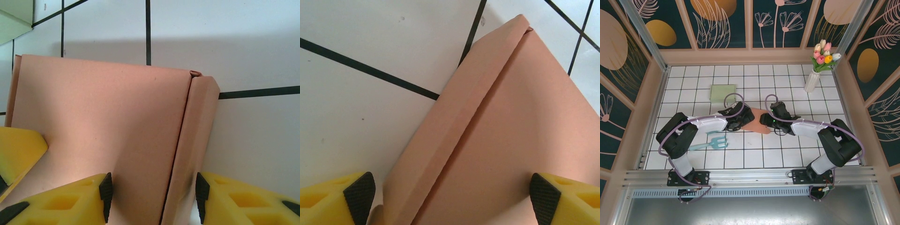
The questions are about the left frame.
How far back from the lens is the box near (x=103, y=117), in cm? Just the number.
10.2
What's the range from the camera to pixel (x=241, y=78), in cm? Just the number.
10.3
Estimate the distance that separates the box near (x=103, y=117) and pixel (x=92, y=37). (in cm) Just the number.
9.7
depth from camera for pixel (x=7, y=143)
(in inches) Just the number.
3.8
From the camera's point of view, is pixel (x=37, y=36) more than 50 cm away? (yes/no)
no
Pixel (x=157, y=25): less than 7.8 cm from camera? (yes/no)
no
